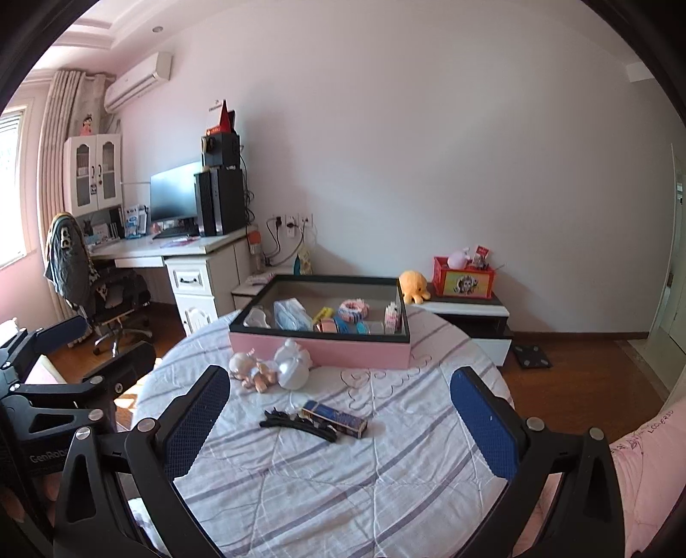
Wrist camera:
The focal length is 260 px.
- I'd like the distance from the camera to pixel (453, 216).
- roughly 1.38 m
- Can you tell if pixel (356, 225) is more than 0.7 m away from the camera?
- yep
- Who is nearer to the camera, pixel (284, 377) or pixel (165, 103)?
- pixel (284, 377)
